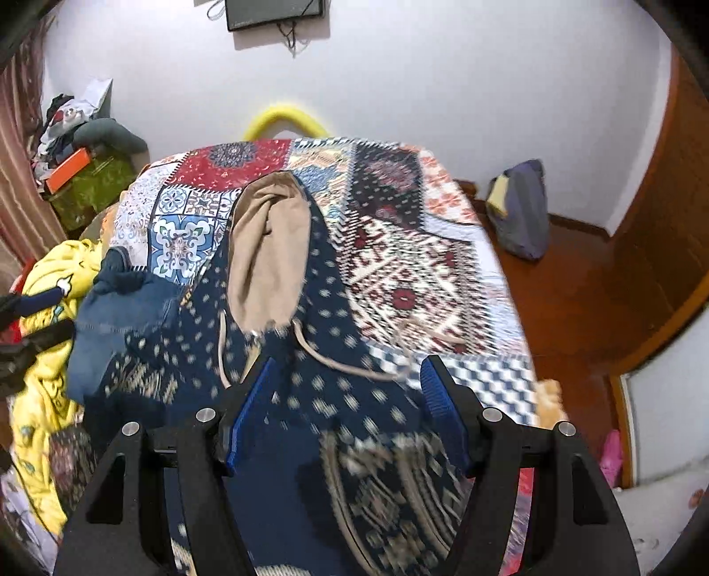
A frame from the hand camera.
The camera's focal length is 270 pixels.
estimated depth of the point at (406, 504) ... 16.6 cm
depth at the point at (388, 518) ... 16.1 cm
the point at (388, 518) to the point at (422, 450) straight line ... 6.5 cm
